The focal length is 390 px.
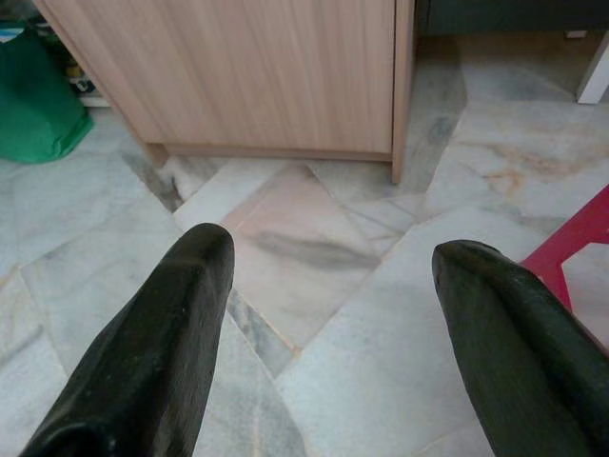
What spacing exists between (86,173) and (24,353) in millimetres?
448

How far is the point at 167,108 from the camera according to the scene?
75.6cm

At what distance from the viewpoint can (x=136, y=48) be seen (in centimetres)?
64.7

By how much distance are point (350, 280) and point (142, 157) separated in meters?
0.63

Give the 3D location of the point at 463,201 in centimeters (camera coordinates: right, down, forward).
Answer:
(30.5, -4.9, 74.8)

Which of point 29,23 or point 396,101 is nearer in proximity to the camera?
point 396,101

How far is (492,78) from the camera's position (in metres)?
0.92

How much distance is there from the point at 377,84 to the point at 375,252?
29.8cm

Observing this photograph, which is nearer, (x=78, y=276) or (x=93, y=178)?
(x=78, y=276)

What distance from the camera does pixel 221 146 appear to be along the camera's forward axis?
824 mm

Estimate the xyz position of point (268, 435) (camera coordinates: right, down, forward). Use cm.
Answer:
(-5.9, 31.8, 58.2)

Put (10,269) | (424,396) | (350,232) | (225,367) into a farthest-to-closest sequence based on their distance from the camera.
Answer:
(10,269) → (350,232) → (225,367) → (424,396)

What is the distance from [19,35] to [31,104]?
151mm

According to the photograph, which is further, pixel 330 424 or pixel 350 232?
pixel 350 232

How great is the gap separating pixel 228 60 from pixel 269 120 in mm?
132

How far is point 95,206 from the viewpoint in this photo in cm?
90.5

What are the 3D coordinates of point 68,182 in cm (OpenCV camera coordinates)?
(-60.3, -11.2, 96.7)

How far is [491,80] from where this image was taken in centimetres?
91.2

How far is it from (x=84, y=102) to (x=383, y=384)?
108.8cm

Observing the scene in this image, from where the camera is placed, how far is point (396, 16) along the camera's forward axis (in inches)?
20.01

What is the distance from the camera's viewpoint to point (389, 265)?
70.2 centimetres

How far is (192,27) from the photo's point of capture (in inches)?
23.19

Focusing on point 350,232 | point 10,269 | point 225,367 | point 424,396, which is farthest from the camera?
point 10,269
